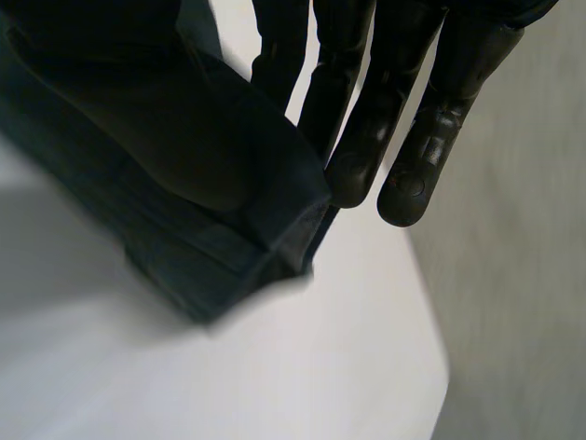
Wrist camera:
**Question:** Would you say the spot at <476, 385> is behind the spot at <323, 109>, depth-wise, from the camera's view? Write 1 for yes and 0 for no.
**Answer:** 1

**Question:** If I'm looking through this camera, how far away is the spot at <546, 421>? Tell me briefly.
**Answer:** Roughly 59.7 centimeters from the viewpoint.

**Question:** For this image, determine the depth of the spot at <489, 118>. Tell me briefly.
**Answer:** Depth: 56.9 centimeters.

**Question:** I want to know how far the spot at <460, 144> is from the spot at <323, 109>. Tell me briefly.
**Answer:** Approximately 52.8 centimeters.

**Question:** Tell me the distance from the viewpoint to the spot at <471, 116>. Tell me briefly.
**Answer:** Around 58.1 centimeters.

